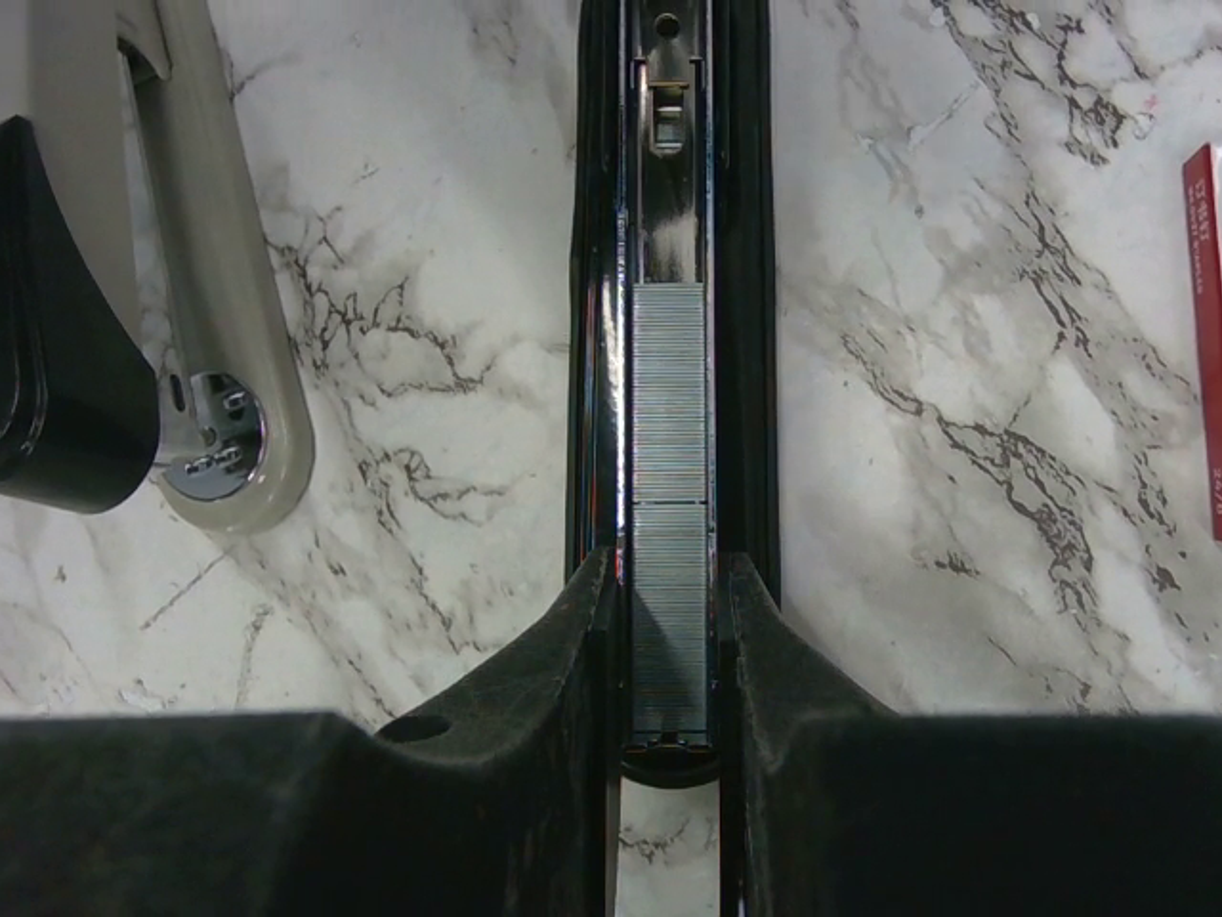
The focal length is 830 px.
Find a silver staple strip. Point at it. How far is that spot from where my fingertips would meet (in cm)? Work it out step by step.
Where the fingertips would meet: pixel (678, 568), depth ~ 14.9 cm
Silver staple strip: pixel (671, 344), depth ~ 13.4 cm
Forward = object depth - fingertip depth = 13.4 - 14.9 = -1.5 cm
Right of the fingertips ~ -0.1 cm
Down from the fingertips ~ -3.8 cm
Total distance = sqrt(forward**2 + right**2 + down**2) = sqrt((-1.5)**2 + (-0.1)**2 + (-3.8)**2) = 4.1 cm
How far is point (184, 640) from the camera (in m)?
0.190
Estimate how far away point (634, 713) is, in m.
0.126
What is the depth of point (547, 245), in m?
0.175
